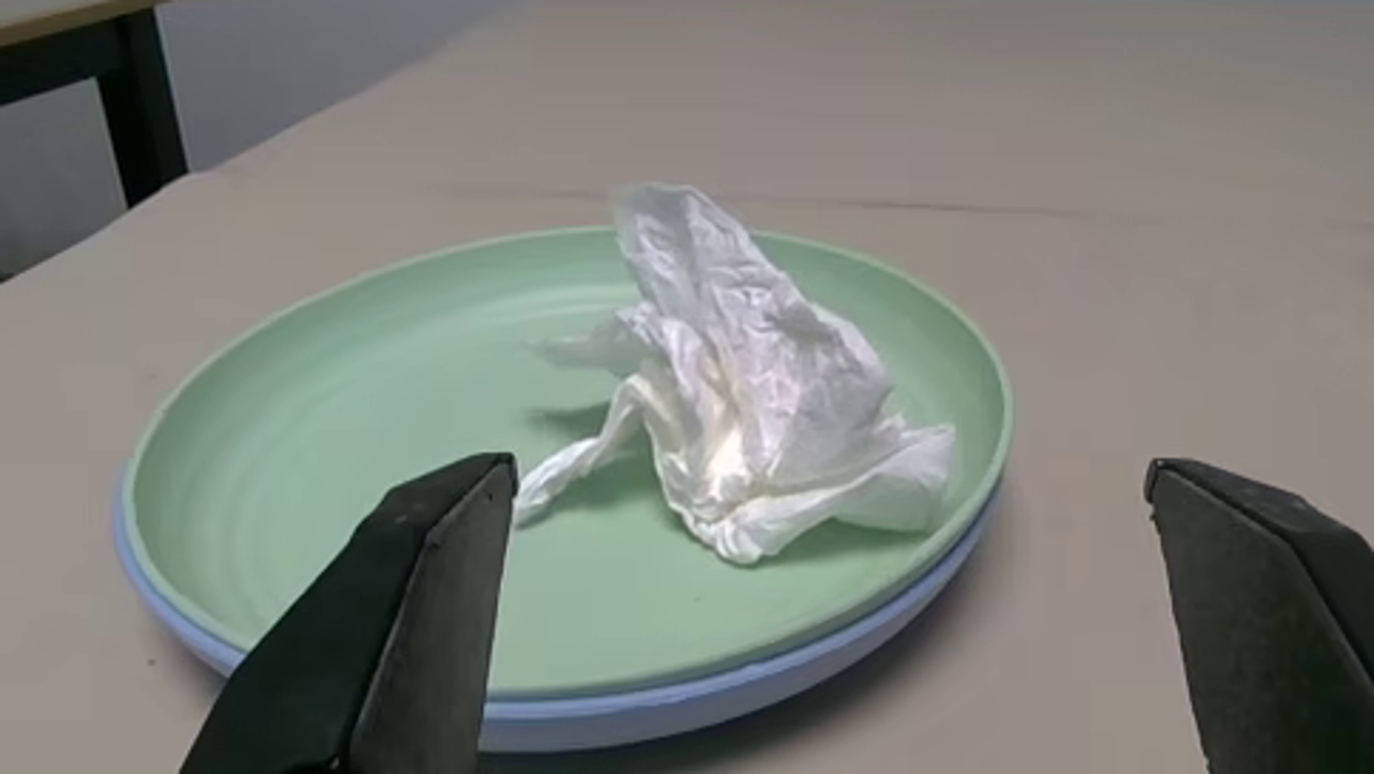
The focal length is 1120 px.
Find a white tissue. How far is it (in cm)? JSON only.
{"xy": [760, 394], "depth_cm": 21.5}
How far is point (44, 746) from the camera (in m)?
0.197
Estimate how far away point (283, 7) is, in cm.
141.2
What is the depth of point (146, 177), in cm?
117.2
